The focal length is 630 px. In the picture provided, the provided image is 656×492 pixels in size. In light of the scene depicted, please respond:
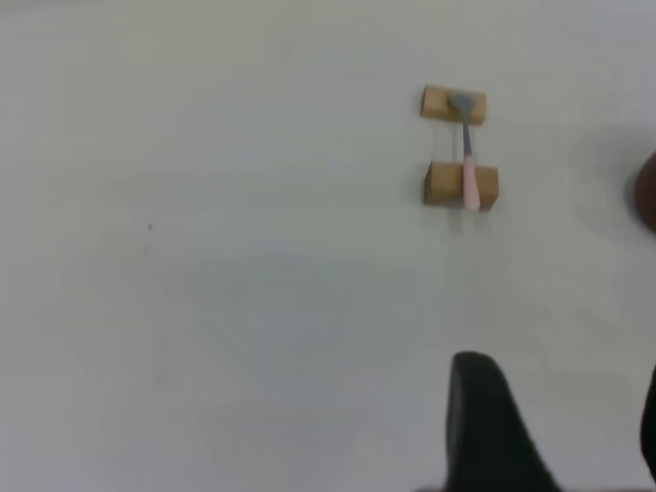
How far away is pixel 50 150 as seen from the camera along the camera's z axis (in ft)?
1.852

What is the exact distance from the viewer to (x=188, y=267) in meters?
0.522

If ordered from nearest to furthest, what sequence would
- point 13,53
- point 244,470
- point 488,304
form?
point 244,470 → point 488,304 → point 13,53

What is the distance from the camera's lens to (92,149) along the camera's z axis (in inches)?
22.35

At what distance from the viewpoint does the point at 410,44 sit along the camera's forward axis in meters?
0.651

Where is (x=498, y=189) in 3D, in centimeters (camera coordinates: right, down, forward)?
(15.0, -5.9, 57.7)

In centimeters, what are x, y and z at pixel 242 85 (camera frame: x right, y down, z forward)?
(-9.0, -16.3, 61.3)

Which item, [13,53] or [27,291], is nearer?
[27,291]

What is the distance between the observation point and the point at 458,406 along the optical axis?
108 millimetres

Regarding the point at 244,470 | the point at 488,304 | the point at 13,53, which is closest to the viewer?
the point at 244,470

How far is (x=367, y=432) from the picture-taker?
1.544 ft

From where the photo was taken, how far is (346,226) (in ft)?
1.803

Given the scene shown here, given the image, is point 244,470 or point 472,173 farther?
point 472,173

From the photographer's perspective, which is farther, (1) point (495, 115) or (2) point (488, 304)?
(1) point (495, 115)

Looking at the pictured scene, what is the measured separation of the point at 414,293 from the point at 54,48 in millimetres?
423

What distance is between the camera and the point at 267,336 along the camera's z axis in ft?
1.638

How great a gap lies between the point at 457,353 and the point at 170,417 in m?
0.226

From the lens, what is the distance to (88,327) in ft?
1.618

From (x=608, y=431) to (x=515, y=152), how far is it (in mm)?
261

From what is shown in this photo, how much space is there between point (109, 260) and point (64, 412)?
12.4 centimetres

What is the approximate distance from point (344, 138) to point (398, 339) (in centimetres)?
20.3

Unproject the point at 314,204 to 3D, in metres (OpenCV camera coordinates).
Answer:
(-0.018, -0.044, 0.557)

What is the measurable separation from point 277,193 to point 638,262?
1.055 feet
